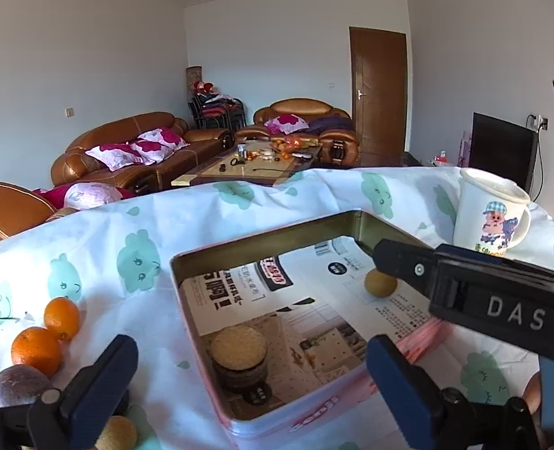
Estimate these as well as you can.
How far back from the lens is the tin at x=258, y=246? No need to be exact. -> 252 millimeters
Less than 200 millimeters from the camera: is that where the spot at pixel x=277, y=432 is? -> yes
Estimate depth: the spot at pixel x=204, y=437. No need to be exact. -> 119 millimeters
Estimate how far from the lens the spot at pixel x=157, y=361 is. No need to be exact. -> 165 millimeters
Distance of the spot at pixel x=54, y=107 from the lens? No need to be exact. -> 1790 millimeters
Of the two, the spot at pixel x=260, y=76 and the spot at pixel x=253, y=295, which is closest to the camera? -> the spot at pixel x=253, y=295
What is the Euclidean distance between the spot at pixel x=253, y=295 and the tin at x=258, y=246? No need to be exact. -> 46 millimeters
